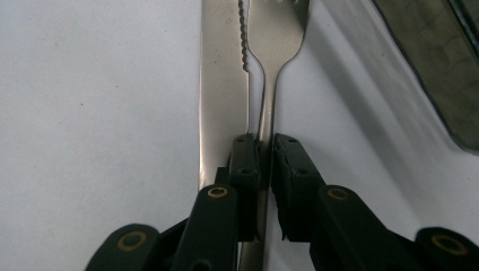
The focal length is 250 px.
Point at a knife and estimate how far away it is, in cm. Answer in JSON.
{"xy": [224, 73], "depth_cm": 10.0}
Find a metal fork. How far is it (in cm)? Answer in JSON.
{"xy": [277, 16], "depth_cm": 9.6}
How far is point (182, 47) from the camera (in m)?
0.100
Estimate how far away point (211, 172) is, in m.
0.107
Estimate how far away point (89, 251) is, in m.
0.114
